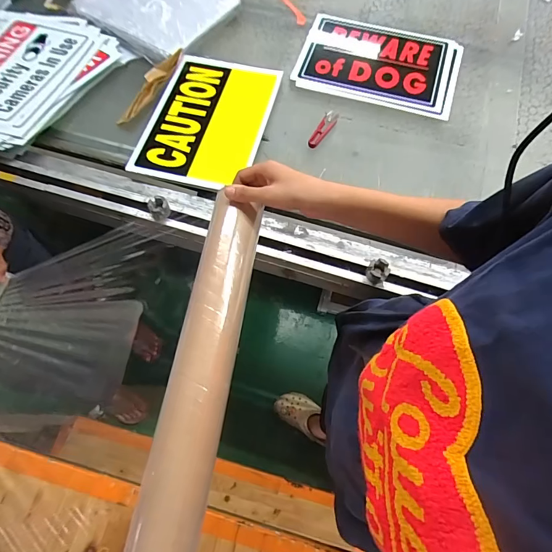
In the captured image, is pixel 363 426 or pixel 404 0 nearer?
pixel 363 426

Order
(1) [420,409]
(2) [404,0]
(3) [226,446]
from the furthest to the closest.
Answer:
(3) [226,446]
(2) [404,0]
(1) [420,409]

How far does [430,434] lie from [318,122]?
74.5 cm

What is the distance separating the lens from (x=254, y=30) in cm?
96.5

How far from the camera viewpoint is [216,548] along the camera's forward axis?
545 millimetres

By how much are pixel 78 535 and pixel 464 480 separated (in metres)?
0.61

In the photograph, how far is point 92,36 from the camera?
907 millimetres

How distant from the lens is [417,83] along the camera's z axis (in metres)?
0.86

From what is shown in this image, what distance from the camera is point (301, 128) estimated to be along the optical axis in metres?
0.81

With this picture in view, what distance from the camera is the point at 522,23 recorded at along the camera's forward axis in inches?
37.60

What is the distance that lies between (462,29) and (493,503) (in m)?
1.16

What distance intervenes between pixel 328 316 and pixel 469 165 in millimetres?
801

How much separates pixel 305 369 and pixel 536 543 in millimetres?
1275

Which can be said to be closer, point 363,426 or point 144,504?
point 363,426

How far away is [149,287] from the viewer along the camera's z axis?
849 mm

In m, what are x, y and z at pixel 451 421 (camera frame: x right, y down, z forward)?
(0.107, 0.088, 0.220)

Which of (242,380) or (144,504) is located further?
(242,380)

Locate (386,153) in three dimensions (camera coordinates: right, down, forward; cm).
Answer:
(24.2, -26.9, 79.7)

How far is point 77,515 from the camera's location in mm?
567

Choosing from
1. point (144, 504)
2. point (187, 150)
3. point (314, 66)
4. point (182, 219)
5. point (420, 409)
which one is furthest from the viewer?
point (314, 66)

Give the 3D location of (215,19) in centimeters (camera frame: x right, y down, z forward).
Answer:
(-15.3, -64.6, 91.5)

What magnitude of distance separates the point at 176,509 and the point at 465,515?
0.56 meters

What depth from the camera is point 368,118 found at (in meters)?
0.82
